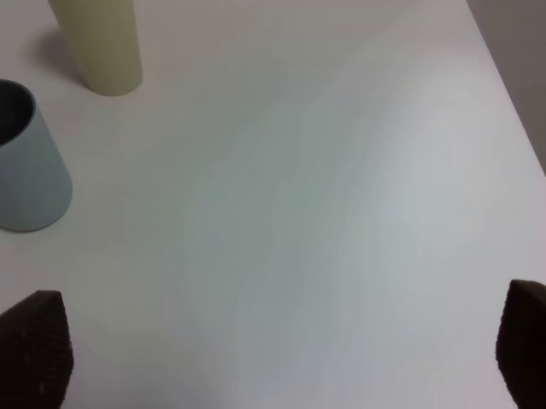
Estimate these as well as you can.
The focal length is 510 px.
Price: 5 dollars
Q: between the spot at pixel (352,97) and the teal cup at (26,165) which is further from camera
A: the spot at pixel (352,97)
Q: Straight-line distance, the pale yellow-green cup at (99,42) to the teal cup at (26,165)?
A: 13.0 cm
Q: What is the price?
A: 5 dollars
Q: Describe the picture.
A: A mostly empty table is seen from above, with two cup-like objects at the left and a gripper's dark fingers at the lower corners.
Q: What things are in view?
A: Two cup-like objects on a white table, with dark gripper fingers at the lower edges.
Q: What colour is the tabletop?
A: The tabletop is white.
